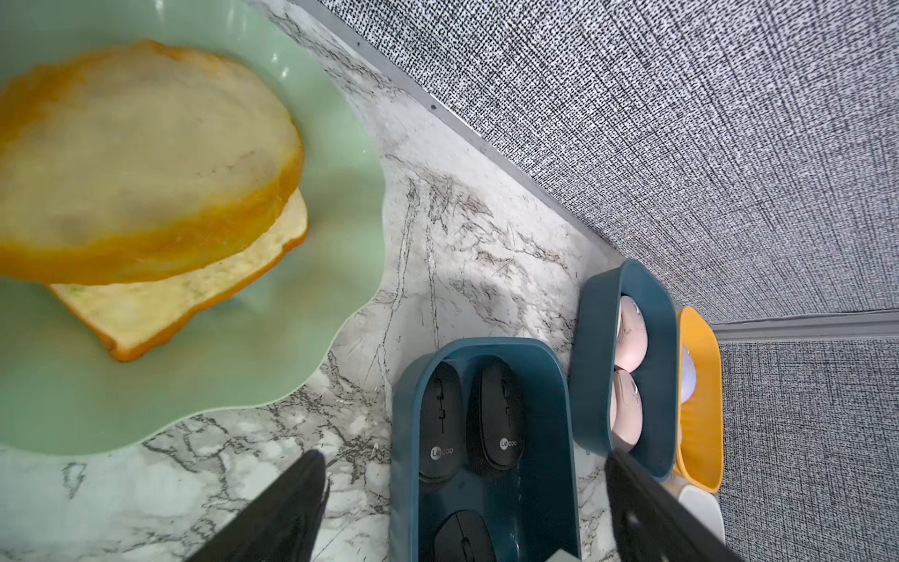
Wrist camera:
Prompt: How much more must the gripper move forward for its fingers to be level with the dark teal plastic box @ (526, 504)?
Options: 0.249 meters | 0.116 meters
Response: 0.116 meters

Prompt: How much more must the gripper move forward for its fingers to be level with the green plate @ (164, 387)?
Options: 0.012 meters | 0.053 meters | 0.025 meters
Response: 0.053 meters

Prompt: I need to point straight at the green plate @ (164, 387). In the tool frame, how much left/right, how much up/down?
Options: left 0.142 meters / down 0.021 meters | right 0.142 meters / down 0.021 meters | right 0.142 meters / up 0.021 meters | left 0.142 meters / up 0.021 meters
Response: left 0.142 meters / down 0.021 meters

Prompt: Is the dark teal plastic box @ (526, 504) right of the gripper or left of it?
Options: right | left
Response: right

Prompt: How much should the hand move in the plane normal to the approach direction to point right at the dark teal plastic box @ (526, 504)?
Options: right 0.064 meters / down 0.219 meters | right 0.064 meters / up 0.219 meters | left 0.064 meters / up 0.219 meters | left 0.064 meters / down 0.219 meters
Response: right 0.064 meters / down 0.219 meters

